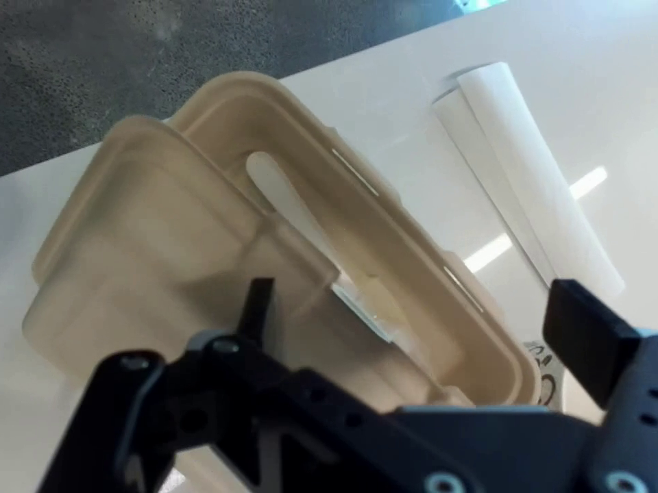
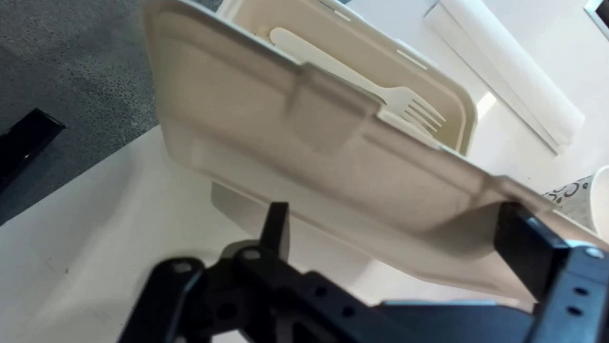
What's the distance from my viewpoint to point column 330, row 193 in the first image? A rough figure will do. About 0.21 metres from the camera.
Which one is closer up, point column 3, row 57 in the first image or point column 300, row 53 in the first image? I'd say point column 3, row 57 in the first image.
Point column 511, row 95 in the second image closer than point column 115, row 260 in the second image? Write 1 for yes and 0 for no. 0
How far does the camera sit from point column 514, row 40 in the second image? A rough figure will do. Roughly 0.48 metres.
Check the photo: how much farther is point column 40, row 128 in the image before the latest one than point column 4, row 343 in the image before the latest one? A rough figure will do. 0.82 metres farther.
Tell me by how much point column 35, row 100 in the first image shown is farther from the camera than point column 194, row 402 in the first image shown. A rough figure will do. Around 0.97 metres deeper.
